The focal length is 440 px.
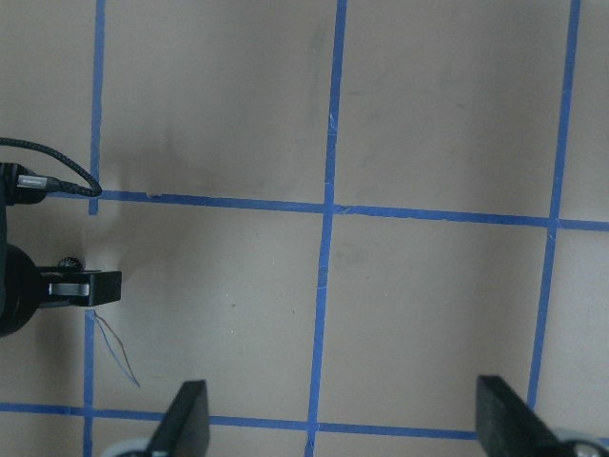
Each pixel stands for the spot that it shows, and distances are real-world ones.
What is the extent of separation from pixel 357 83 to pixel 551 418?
42.3 cm

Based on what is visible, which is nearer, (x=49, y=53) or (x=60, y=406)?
(x=49, y=53)

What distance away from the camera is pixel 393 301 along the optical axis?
47.6cm

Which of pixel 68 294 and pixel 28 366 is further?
pixel 28 366

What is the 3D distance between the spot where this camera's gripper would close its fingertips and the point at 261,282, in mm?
319

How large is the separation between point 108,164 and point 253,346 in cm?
24.5

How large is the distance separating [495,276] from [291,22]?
340mm

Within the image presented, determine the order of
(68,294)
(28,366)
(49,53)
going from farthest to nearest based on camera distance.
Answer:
1. (28,366)
2. (49,53)
3. (68,294)

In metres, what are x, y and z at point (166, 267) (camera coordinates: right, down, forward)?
(-0.149, 0.041, 0.472)

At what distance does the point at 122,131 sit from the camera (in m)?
0.46

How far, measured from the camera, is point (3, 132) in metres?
0.46

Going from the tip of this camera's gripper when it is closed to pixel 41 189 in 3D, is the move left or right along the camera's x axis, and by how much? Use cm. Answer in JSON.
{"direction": "left", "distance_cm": 21.8}

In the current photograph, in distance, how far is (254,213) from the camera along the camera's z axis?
467 mm

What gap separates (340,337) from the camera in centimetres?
47.9

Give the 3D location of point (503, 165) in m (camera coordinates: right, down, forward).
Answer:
(0.206, -0.066, 0.463)

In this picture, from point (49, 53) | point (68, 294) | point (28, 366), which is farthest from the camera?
point (28, 366)

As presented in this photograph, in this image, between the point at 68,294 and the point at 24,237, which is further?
the point at 24,237

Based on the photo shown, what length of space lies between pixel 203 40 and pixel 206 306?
27.6 cm

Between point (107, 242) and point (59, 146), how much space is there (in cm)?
11.1

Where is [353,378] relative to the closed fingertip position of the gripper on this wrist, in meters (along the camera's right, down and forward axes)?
(0.040, 0.106, 0.323)

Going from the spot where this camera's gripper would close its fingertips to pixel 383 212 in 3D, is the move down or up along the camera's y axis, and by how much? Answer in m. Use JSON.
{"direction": "up", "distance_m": 0.074}

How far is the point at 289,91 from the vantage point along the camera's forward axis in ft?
1.49

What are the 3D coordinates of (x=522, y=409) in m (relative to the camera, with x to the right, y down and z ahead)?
(0.059, 0.049, 0.120)

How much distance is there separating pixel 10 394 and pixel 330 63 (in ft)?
1.63

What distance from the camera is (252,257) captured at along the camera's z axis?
1.545 ft

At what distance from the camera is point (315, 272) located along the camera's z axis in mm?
473

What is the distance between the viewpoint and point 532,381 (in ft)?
1.59
